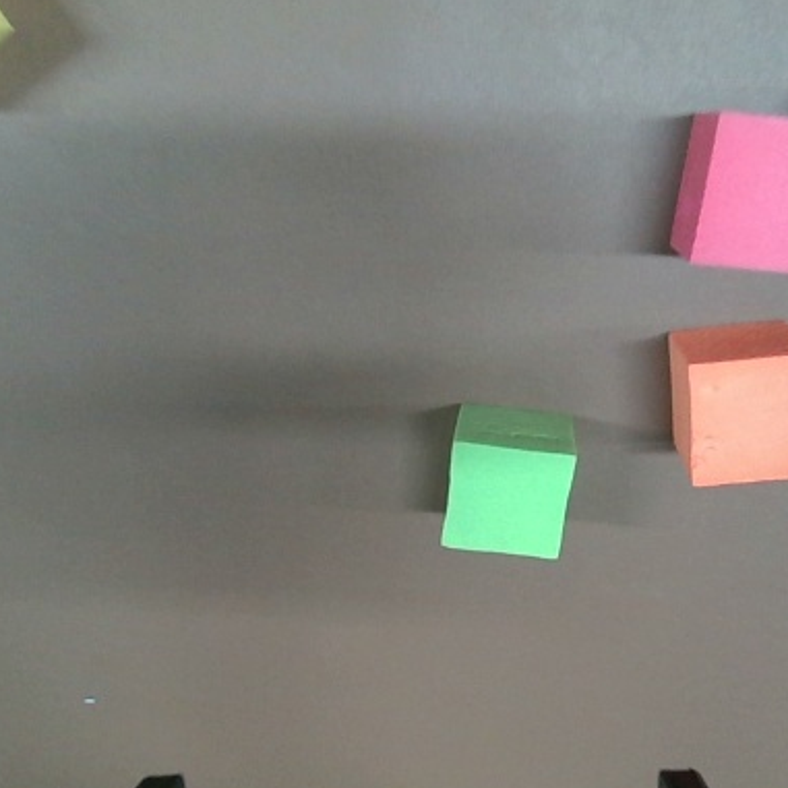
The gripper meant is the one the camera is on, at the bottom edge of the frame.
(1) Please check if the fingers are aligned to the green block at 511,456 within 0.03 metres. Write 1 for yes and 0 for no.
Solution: 0
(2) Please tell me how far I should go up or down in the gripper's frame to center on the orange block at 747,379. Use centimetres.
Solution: The up/down offset of the orange block at 747,379 from the tool axis, in the gripper's frame, is 9 centimetres up.
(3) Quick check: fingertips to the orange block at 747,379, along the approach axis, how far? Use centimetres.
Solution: Along the gripper's pointing direction, the orange block at 747,379 lies ahead of the fingertips by 21 centimetres.
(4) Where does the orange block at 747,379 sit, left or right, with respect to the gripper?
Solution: To line up with the orange block at 747,379, the gripper must shift right.
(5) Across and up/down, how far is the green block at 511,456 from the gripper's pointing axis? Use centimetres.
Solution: The in-plane displacement from the gripper axis to the green block at 511,456 amounts to 3 centimetres to the right and 5 centimetres up.
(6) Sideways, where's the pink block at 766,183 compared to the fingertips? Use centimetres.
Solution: In the left-right direction, the pink block at 766,183 is displaced from the claw by 13 centimetres to the right.
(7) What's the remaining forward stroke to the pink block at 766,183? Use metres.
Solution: In the pointing direction, the distance still to close between the jaws and the pink block at 766,183 is 0.18 metres.
